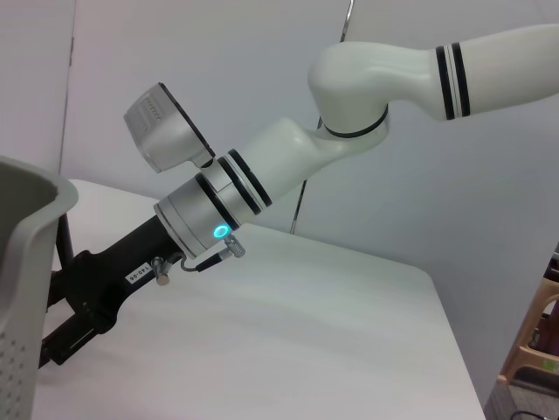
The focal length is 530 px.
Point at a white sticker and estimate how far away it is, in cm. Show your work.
Location: (144, 269)
Opposite edges: (129, 280), (149, 265)
Apparent size = √((149 - 129)² + (280 - 265)²) = 25 px
Real size ≈ 2.0 cm
Depth = focal length · real size / apparent size = 530 · 2.0 / 25 = 42.4 cm
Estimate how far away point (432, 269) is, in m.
0.824
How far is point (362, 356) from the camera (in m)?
0.545
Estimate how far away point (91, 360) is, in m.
0.443
